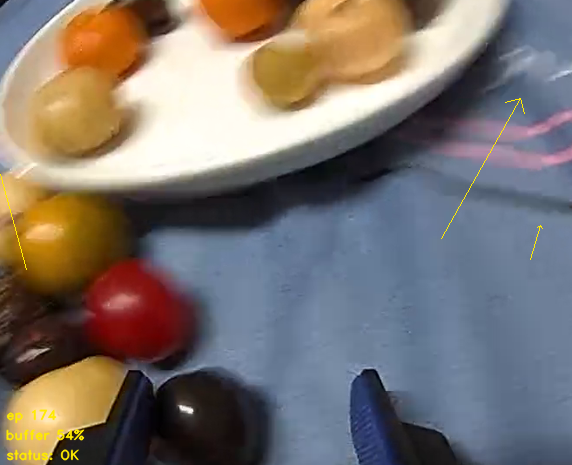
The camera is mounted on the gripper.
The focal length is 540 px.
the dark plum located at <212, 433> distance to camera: 11.7 cm.
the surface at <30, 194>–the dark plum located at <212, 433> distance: 12.5 cm.
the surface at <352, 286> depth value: 15.5 cm.
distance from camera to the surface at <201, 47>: 27.1 cm.
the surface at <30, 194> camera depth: 18.9 cm.
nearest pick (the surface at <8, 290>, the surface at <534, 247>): The surface at <534, 247>.
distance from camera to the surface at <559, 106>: 17.2 cm.
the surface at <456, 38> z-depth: 20.2 cm.
